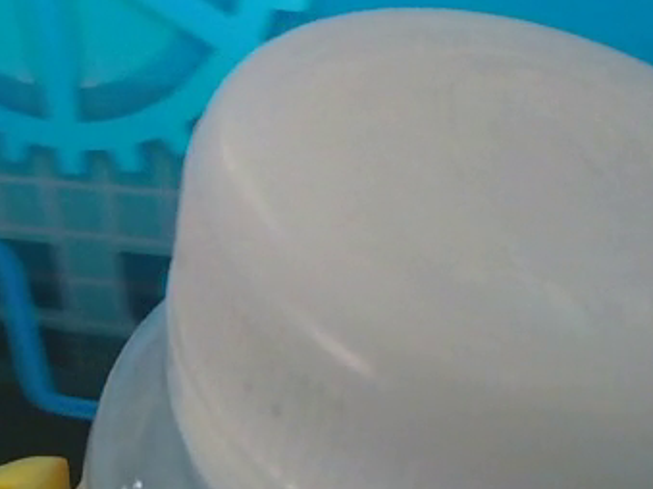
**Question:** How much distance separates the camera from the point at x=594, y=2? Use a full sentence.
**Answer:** The depth of the point at x=594, y=2 is 13.4 in.

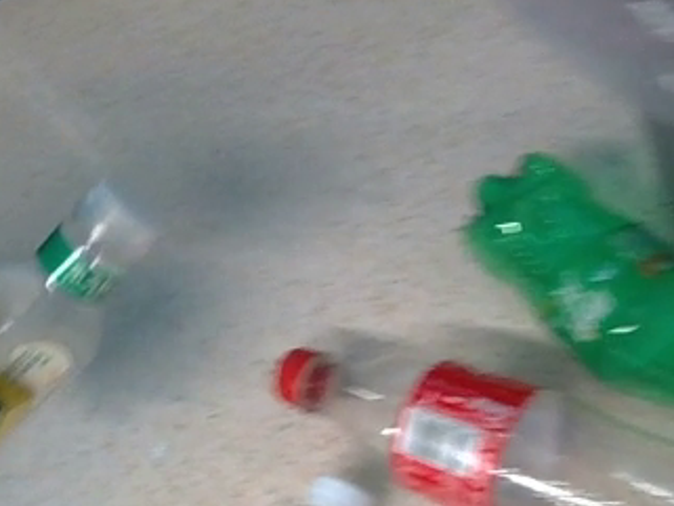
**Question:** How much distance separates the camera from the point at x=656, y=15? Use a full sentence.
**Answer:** The depth of the point at x=656, y=15 is 7.1 in.

